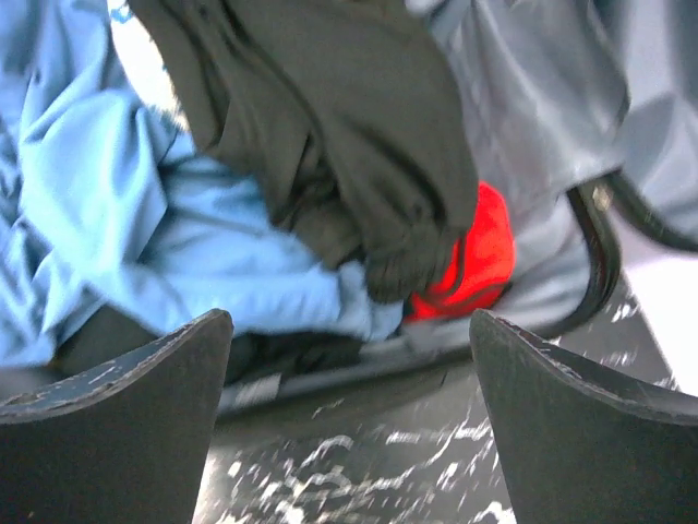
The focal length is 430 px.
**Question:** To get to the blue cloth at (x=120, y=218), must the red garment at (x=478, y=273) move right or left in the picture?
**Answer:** Left

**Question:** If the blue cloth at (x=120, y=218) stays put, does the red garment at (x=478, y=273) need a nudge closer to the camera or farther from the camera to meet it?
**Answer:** Closer

